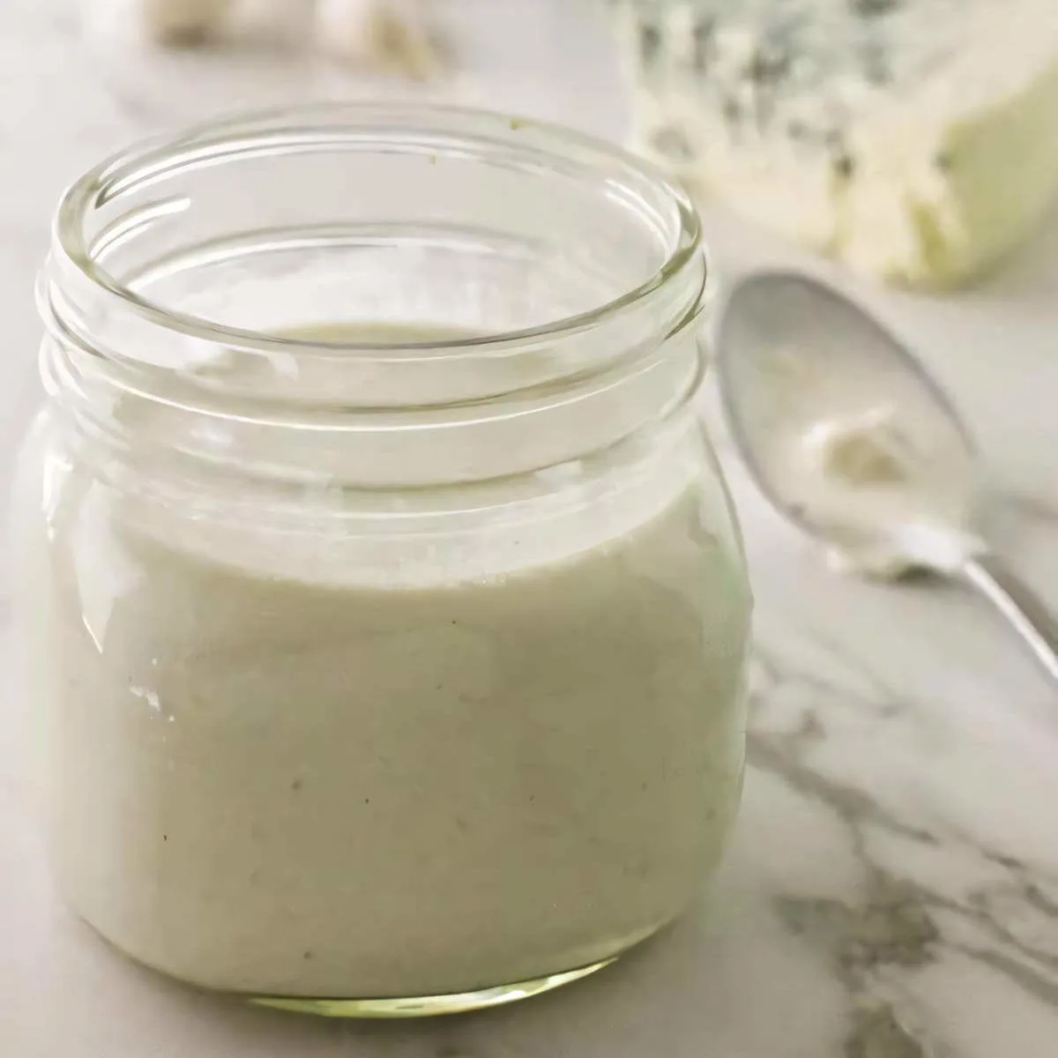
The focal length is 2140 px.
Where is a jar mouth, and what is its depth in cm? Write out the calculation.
Pixel: (368, 134)
Edge pixels: (62, 213), (696, 219)
Apparent size = sqrt((696 - 62)**2 + (219 - 213)**2) = 634 px
True size ~ 7.1 cm
Distance from the camera = focal length * true size / apparent size = 2140 * 7.1 / 634 = 24.0 cm
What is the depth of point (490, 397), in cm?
20.3
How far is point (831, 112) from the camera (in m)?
0.380
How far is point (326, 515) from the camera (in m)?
0.206
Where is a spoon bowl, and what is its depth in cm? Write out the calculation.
Pixel: (820, 382)
Edge pixels: (718, 323), (977, 477)
Apparent size = sqrt((977 - 718)**2 + (477 - 323)**2) = 301 px
True size ~ 4.7 cm
Distance from the camera = focal length * true size / apparent size = 2140 * 4.7 / 301 = 33.4 cm
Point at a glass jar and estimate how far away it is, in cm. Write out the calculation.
Pixel: (379, 562)
Edge pixels: (360, 105), (404, 1012)
Apparent size = sqrt((404 - 360)**2 + (1012 - 105)**2) = 908 px
True size ~ 8.9 cm
Distance from the camera = focal length * true size / apparent size = 2140 * 8.9 / 908 = 21.0 cm
